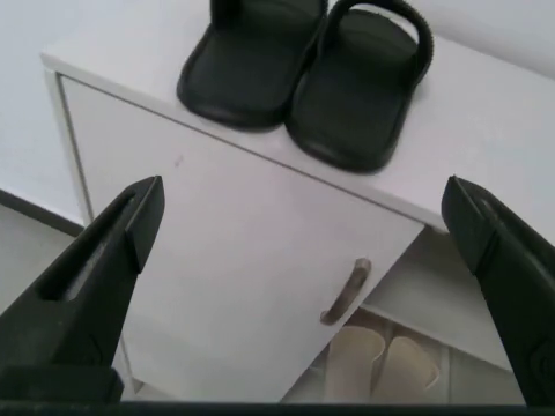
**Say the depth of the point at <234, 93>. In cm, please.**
around 26.9 cm

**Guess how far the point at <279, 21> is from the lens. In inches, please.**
around 13.1 in

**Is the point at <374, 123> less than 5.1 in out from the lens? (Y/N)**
N

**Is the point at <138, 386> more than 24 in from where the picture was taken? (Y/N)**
Y

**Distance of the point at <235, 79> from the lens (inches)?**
around 11.0 in

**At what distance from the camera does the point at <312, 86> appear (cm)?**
around 29.4 cm

